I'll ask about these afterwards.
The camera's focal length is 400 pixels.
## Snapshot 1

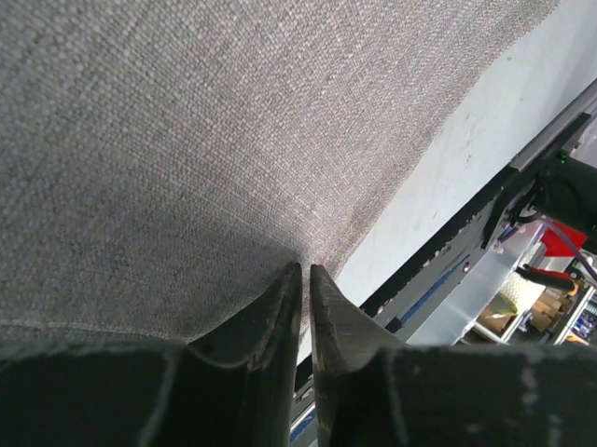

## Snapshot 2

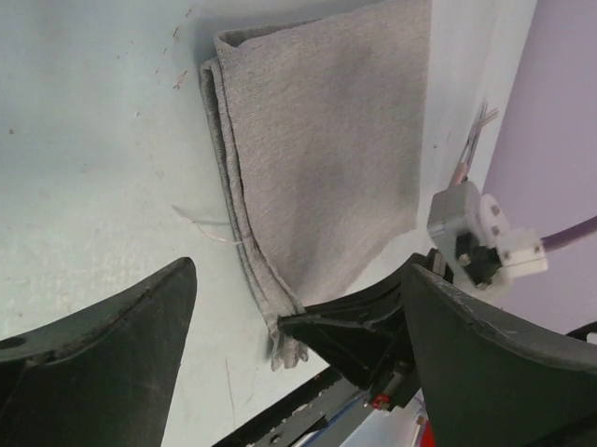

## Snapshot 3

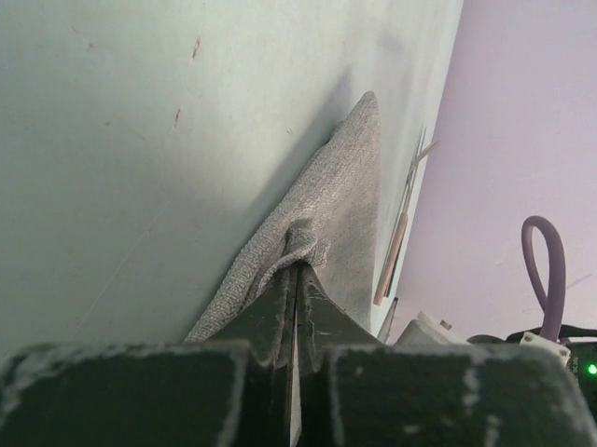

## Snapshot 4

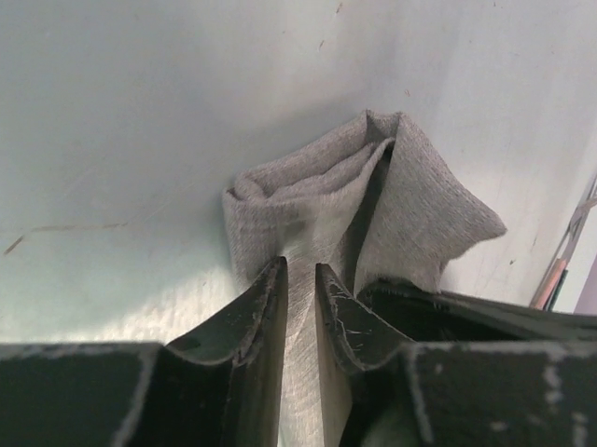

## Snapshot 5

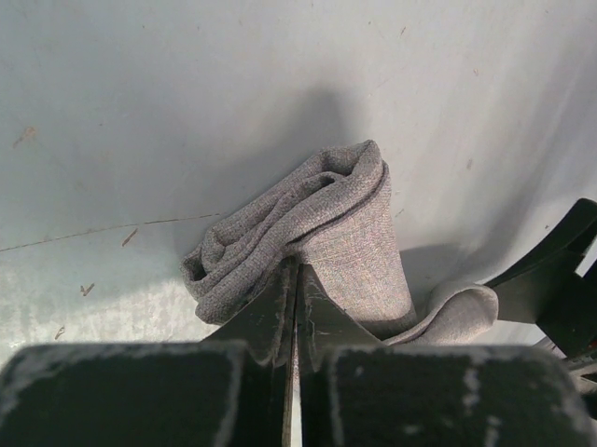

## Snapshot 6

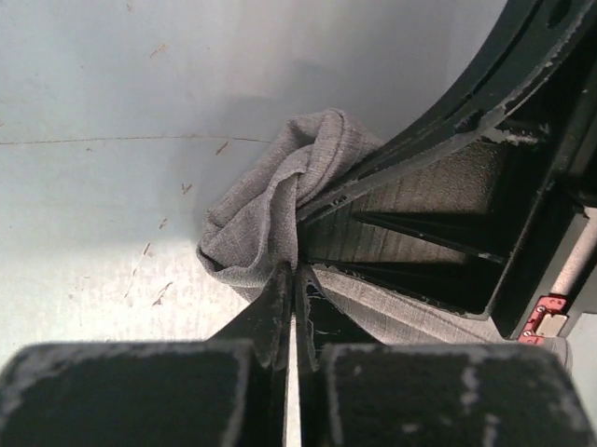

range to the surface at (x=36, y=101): 11.8 cm
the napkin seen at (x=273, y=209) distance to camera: 14.3 cm
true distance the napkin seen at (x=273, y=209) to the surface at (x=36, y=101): 7.9 cm
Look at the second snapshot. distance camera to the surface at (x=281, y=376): 35.0 cm
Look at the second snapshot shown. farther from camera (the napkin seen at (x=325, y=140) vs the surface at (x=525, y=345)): the napkin seen at (x=325, y=140)
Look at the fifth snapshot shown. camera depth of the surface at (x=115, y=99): 9.5 cm
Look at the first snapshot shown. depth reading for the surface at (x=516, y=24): 17.0 cm
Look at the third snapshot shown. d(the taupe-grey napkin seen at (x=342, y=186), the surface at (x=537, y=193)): 62.7 cm
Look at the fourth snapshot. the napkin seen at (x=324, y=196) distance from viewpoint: 14.3 cm
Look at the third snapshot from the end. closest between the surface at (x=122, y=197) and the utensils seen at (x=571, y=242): the surface at (x=122, y=197)
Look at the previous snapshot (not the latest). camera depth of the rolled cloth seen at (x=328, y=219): 13.3 cm
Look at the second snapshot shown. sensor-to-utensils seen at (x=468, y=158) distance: 64.0 cm
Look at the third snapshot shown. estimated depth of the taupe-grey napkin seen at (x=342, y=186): 16.6 cm
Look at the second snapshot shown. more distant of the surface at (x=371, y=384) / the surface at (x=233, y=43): the surface at (x=371, y=384)
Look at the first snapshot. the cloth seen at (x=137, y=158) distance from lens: 7.7 cm
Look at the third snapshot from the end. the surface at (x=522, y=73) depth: 25.6 cm
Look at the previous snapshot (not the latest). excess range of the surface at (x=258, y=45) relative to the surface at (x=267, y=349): 4.0 cm
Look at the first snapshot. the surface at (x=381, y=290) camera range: 26.1 cm
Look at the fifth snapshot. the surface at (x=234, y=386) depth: 3.3 cm
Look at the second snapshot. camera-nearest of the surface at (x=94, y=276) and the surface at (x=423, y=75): the surface at (x=94, y=276)
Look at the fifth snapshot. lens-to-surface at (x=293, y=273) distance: 12.7 cm
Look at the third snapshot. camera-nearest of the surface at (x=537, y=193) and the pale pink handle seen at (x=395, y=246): the pale pink handle seen at (x=395, y=246)
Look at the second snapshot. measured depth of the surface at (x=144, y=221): 19.3 cm
